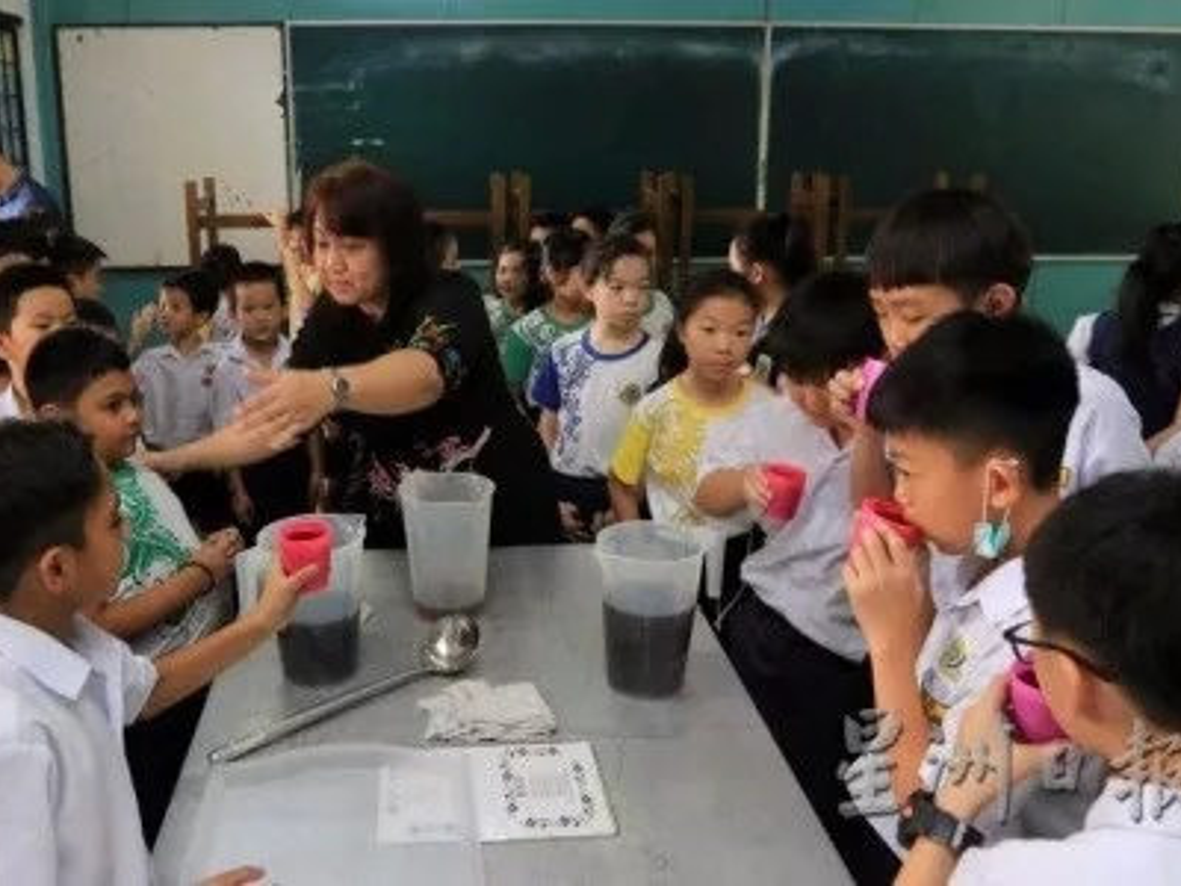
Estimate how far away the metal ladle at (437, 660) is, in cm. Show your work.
Endpoints: (219, 764), (473, 616)
Actual size ≈ 40.1 cm
Apparent size = √((473 - 219)² + (764 - 616)²) = 294 px
Focal length ≈ 1130 px
Depth = focal length · actual size / apparent size = 1130 · 40.1 / 294 = 154.1 cm
